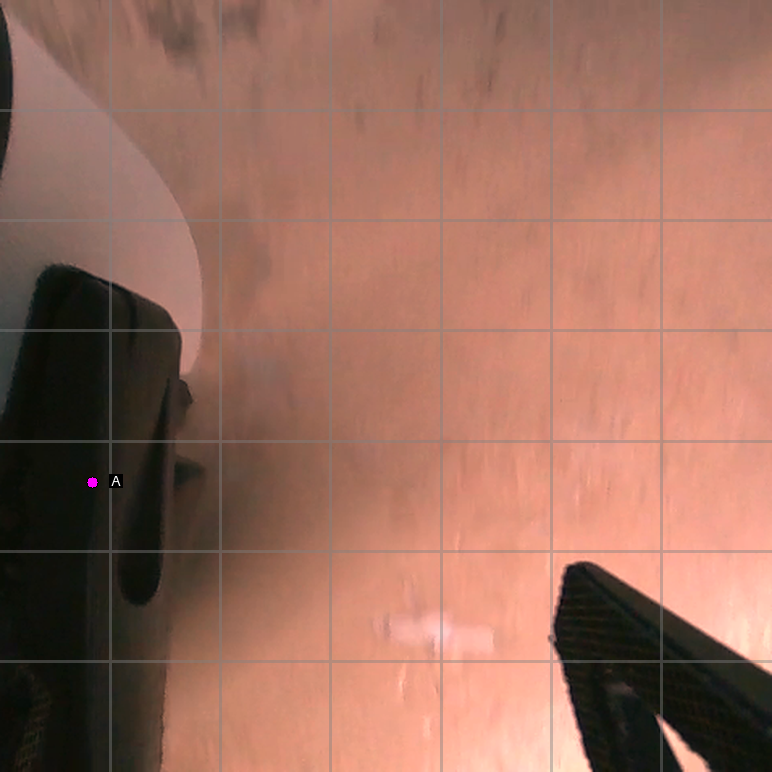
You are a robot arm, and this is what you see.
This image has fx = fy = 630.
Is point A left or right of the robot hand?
left
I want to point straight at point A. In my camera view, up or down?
Up from the camera's view.
